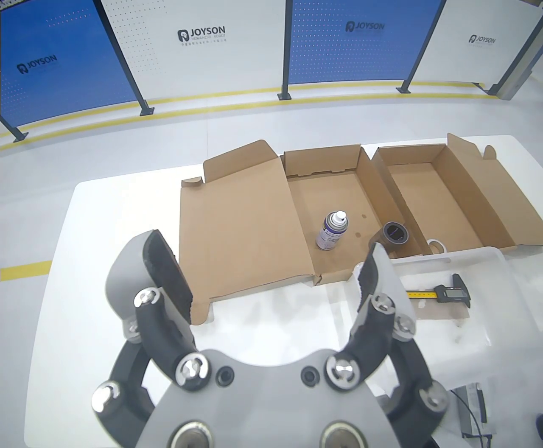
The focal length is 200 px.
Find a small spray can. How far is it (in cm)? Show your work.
Position in the image: (334, 226)
Edges: (323, 225), (342, 235)
Size in the image = sqrt((342 - 323)^2 + (235 - 225)^2) = 21 px
Real size: about 3.9 cm
Depth = focal length * real size / size in the image = 200 * 3.9 / 21 = 37.1 cm
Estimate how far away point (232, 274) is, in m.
0.40
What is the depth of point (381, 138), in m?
1.81
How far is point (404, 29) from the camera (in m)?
1.75
